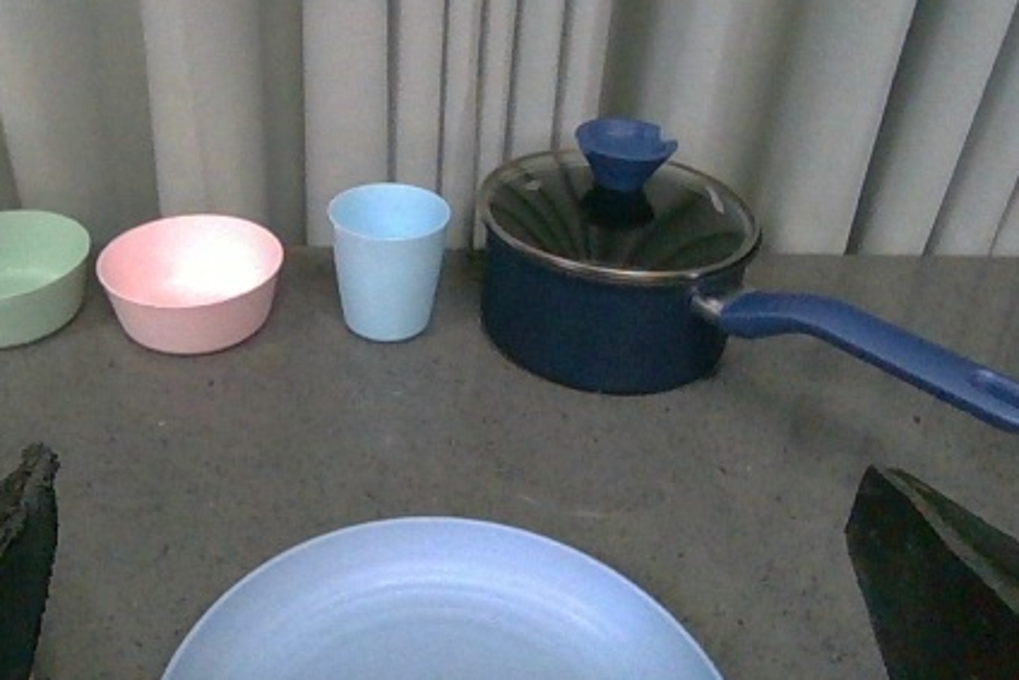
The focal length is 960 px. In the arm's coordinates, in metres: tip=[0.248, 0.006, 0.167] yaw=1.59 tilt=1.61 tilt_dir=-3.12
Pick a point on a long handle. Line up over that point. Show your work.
Long handle: pixel (1000, 400)
Spot straight below the gripper: below the picture
Gap right in the picture ~ 0.262 m
Gap up in the picture ~ 0.266 m
Picture right, in the arm's axes = (cos(yaw), sin(yaw)) = (cos(1.59), sin(1.59)) = (-0.019, 1.000)
Picture up, in the arm's axes = (-sin(yaw), cos(yaw)) = (-1.000, -0.019)
Move = gap right * picture right + gap up * picture up = 0.262 * (-0.019, 1.000) + 0.266 * (-1.000, -0.019) = (-0.271, 0.257) m
New position = tip + move = (0.248, 0.006) + (-0.271, 0.257) = (-0.023, 0.263) m
Length of the move = sqrt((-0.271)**2 + 0.257**2) = 0.373 m
Lined up before moving (within 0.02 m)? 0.373 >= 0.02, so no
